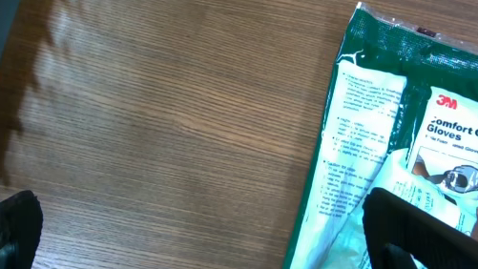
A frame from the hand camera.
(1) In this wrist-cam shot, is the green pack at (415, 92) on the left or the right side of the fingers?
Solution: Easy: right.
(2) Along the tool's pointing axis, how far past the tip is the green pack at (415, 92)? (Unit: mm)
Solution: 139 mm ahead.
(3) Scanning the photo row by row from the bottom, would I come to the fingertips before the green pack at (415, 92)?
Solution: Yes.
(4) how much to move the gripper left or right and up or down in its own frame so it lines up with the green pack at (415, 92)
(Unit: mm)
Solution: It's 162 mm to the right and 25 mm down in the gripper's frame.
